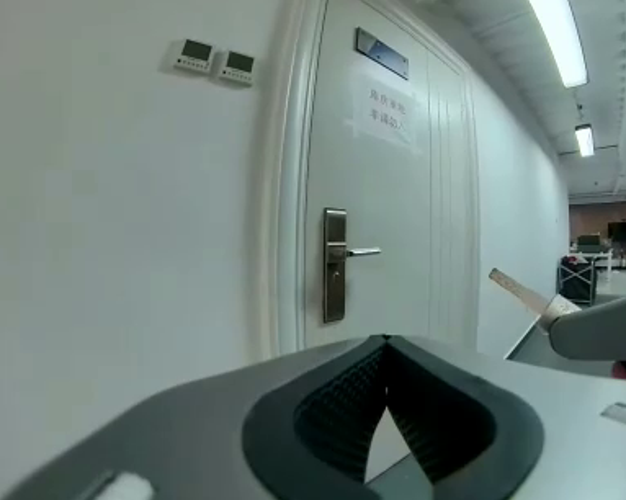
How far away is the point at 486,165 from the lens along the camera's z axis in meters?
1.157

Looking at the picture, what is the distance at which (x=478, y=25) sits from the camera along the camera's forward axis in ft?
3.287

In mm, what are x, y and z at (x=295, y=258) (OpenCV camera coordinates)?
(-47, 23, 654)

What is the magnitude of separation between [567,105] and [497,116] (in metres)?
1.473

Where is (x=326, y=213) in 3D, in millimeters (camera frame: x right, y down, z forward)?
(34, -102, 691)

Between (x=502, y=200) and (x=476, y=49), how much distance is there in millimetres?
1110

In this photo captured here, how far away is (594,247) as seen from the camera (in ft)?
8.587

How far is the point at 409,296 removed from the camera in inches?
34.61

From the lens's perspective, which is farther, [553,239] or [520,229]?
[553,239]

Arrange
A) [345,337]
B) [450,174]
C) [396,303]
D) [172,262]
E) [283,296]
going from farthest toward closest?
[450,174]
[396,303]
[345,337]
[283,296]
[172,262]

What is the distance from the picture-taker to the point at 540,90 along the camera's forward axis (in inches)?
54.81

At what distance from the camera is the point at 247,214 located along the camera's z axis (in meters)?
0.594

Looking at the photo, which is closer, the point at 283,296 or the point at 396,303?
the point at 283,296

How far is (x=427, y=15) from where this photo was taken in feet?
2.792

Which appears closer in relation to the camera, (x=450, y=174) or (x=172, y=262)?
(x=172, y=262)

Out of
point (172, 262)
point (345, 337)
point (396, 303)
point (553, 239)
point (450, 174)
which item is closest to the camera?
point (172, 262)

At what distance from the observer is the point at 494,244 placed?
1.240 metres

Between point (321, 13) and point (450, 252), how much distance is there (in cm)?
107.5

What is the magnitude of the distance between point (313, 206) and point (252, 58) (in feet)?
1.395

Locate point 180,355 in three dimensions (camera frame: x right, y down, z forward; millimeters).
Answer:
(-300, 233, 540)

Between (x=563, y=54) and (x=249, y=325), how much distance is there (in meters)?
2.061

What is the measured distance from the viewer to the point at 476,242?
3.518 ft

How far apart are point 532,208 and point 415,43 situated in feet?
6.169
